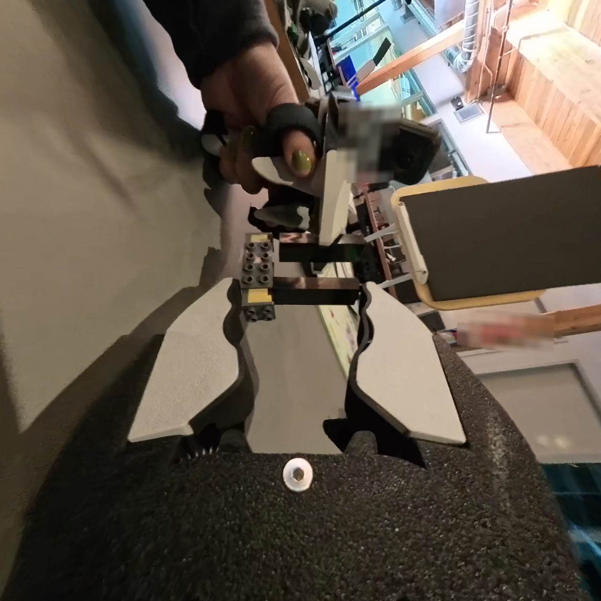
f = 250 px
**Question:** What depth does the camera see the spot at (95, 509) at, in centimetres? Answer in a sentence.
**Answer:** From the lens, the spot at (95, 509) is about 5 centimeters away.

**Question:** Tell me which of the dark grey studded plate at pixel (258, 266) and the spot at (408, 32) sits nearer to the lens. Answer in a sentence.
**Answer:** In the comparison between the dark grey studded plate at pixel (258, 266) and the spot at (408, 32), the closer to the camera is the dark grey studded plate at pixel (258, 266).

**Question:** Estimate the true distance between the spot at (500, 400) and the dark grey studded plate at pixel (258, 266). Use centimetres. Answer in a sentence.
**Answer:** The distance of the spot at (500, 400) from the dark grey studded plate at pixel (258, 266) is about 405 centimeters.

**Question:** Estimate the camera's range to the spot at (500, 400). Use centimetres. Answer in a sentence.
**Answer:** In this image, the depth of the spot at (500, 400) is roughly 309 centimeters.

**Question:** Measured from the camera, is the spot at (177, 351) farther than the spot at (171, 249)? Write 1 for yes and 0 for no.
**Answer:** 0

